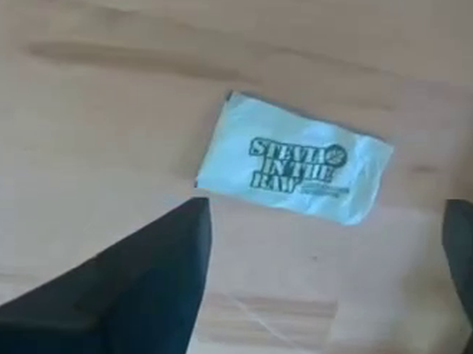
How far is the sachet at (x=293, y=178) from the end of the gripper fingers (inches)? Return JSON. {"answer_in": 1.6}
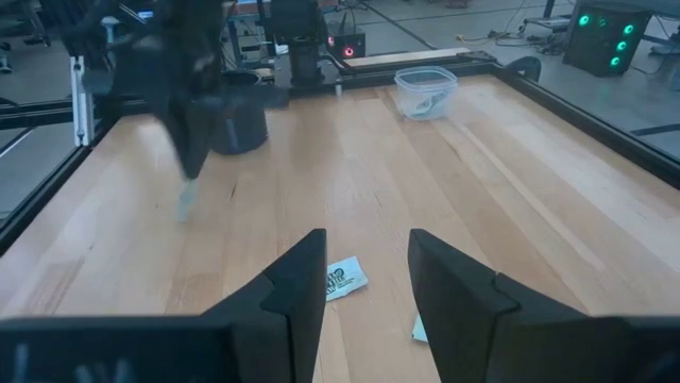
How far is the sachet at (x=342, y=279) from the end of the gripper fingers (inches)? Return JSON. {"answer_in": 7.8}
